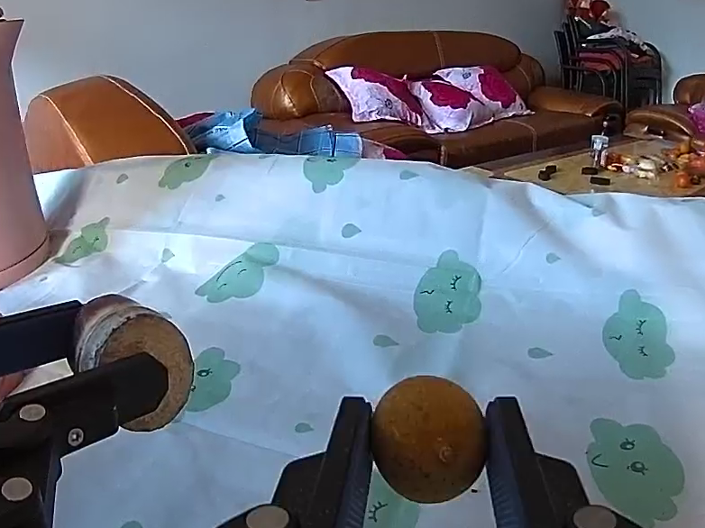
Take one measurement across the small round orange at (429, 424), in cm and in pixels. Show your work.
True size ≈ 2.7 cm
Edges: (429, 376), (429, 504)
Size in the image = 504 - 376 = 128 px
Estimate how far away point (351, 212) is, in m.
0.393
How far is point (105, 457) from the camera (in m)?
0.213
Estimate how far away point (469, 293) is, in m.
0.351
